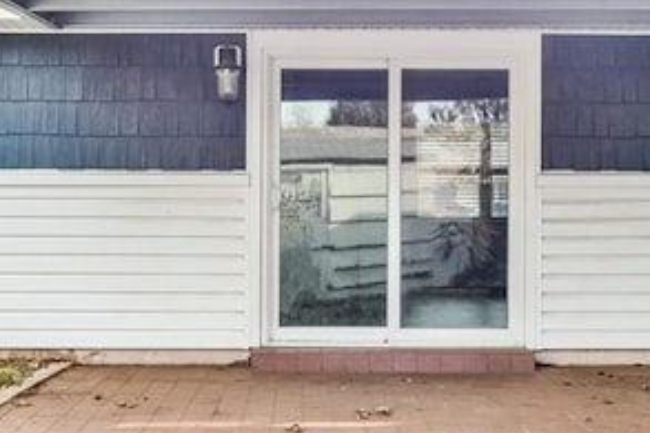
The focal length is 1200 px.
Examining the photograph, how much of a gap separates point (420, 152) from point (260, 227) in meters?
1.23

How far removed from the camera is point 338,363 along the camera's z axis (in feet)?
26.4

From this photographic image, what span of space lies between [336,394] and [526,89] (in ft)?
8.91

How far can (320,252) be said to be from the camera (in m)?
8.36

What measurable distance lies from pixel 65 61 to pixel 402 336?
10.2 ft

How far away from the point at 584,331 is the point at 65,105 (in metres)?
4.03

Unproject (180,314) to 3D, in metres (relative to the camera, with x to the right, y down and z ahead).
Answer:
(-1.03, 0.70, 8.49)

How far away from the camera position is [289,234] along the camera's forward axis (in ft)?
27.7

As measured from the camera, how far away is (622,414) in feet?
21.4

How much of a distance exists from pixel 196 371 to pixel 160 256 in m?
0.93

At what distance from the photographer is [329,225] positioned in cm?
835

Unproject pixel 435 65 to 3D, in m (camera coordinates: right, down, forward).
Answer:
(0.76, -1.04, 8.35)

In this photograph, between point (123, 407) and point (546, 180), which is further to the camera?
point (546, 180)

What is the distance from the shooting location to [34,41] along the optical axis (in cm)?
855

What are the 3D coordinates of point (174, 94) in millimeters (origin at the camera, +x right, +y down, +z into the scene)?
(-1079, -870, 8552)

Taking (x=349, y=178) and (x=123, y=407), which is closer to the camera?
(x=123, y=407)

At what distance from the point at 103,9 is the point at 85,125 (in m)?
1.58

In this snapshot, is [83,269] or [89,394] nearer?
[89,394]

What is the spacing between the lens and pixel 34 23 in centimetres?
746

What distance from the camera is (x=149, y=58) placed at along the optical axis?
856cm

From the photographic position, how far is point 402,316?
828 centimetres
